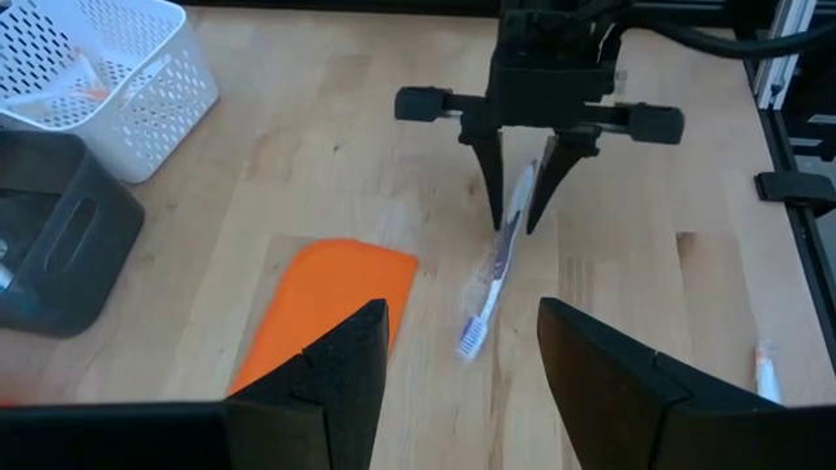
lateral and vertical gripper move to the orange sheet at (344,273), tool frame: left 71 millimetres / down 83 millimetres
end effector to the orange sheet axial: 207 millimetres
